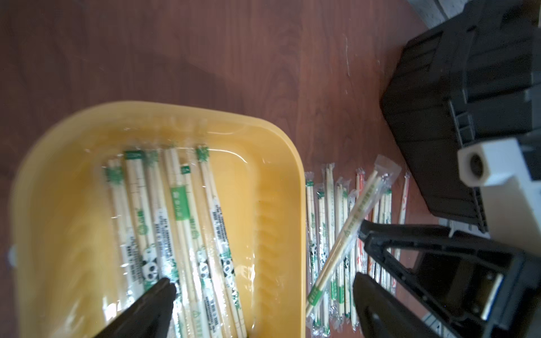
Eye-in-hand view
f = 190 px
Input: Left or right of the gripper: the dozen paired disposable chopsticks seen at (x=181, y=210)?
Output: Left
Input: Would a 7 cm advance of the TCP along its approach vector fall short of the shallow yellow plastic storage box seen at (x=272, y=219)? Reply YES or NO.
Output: YES
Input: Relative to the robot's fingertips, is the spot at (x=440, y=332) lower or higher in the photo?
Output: Lower
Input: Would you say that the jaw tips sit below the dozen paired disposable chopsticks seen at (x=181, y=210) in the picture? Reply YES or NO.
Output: YES
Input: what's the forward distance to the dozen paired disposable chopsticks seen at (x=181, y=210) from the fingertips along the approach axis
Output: 7.1 cm
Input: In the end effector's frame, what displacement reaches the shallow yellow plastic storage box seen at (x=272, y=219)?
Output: 0.5 cm right, 4.0 cm down and 8.9 cm forward
